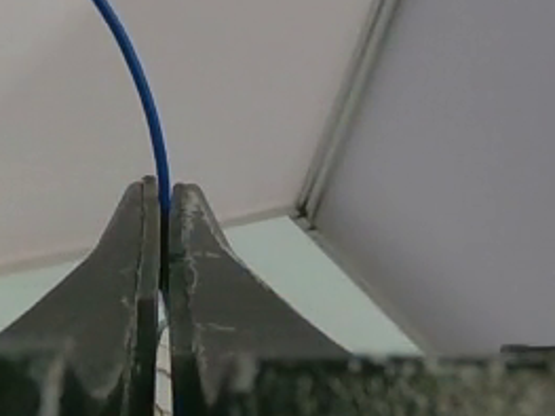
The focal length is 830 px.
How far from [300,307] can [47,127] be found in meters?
0.416

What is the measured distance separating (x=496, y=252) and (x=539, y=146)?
154 mm

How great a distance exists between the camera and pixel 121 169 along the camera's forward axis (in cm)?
104.1

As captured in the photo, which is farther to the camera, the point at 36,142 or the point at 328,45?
the point at 328,45

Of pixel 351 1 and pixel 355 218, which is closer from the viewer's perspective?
pixel 351 1

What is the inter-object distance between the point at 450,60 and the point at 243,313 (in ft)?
3.487

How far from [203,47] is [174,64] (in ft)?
0.143

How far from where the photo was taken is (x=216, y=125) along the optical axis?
1102 millimetres

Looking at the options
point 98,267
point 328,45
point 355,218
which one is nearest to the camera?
point 98,267

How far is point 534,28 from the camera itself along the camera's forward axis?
100.8 centimetres

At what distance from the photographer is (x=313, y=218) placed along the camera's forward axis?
1.349 metres

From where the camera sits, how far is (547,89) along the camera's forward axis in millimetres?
1015

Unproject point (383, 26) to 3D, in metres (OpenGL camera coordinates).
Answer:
(0.147, 0.256, -1.162)

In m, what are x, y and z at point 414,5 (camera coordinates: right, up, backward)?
(0.186, 0.277, -1.130)

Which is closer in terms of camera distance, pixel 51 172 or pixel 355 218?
pixel 51 172

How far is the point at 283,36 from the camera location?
3.527 feet

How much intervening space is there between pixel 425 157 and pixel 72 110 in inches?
19.64

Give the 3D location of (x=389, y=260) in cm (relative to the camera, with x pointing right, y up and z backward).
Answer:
(15.9, -7.3, -125.1)

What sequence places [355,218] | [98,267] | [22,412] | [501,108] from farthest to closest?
[355,218]
[501,108]
[98,267]
[22,412]

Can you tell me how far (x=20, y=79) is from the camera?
33.72 inches

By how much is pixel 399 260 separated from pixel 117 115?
485 mm

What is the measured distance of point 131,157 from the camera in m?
1.038

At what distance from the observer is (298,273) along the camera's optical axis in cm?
118.0
